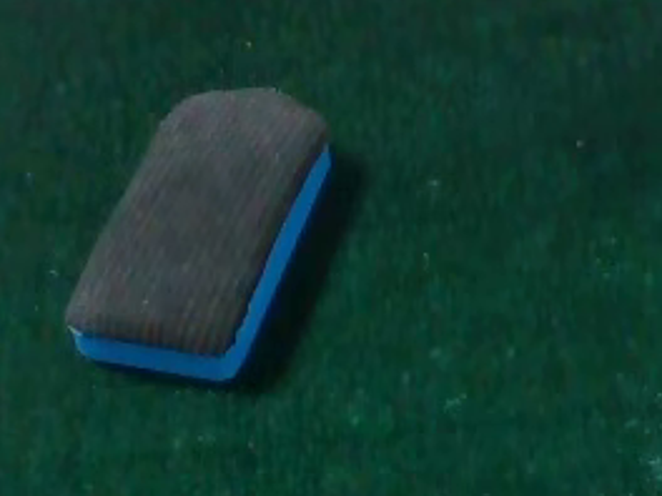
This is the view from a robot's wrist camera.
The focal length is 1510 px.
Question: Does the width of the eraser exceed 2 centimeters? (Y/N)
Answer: Y.

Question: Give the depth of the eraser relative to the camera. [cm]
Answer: 48.4 centimeters.

